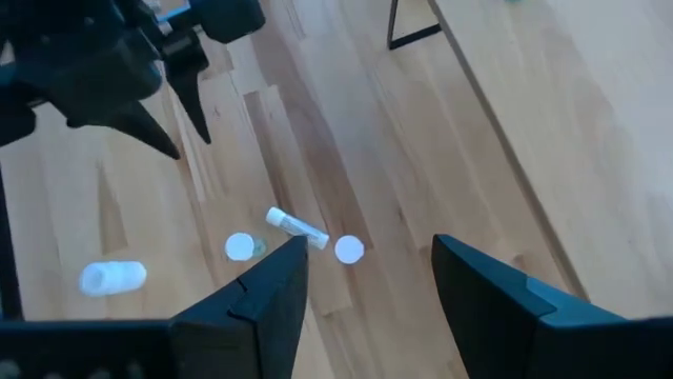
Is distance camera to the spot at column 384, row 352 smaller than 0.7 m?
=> yes
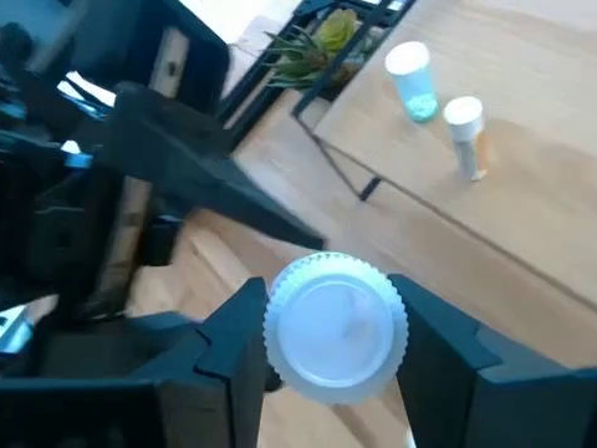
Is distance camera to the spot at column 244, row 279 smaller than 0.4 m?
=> no
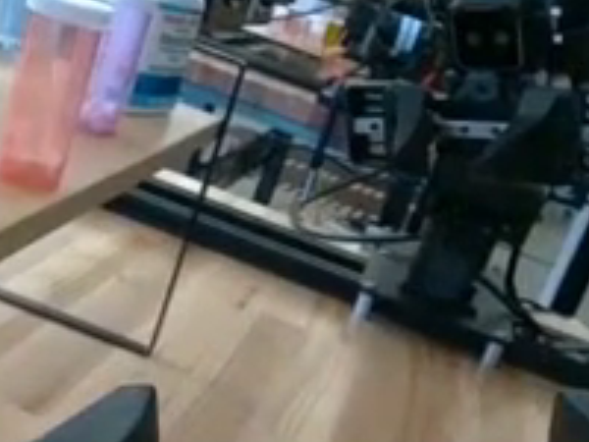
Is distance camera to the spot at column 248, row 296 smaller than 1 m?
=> yes
